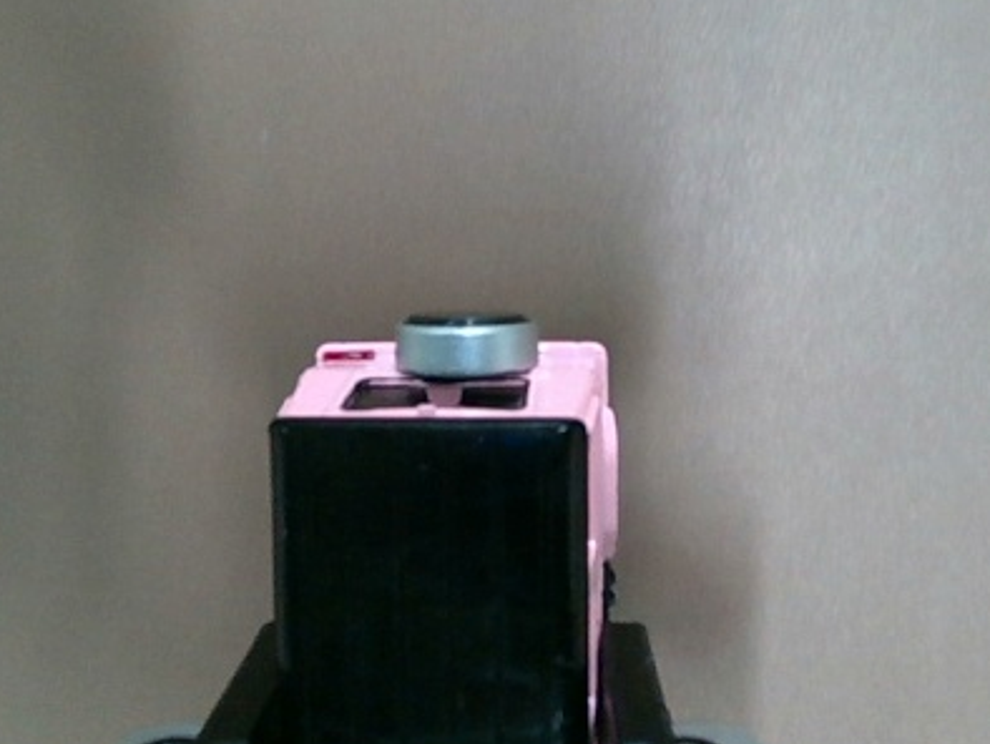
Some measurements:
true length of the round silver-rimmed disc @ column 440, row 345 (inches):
0.7
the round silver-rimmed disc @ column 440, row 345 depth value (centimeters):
13.0
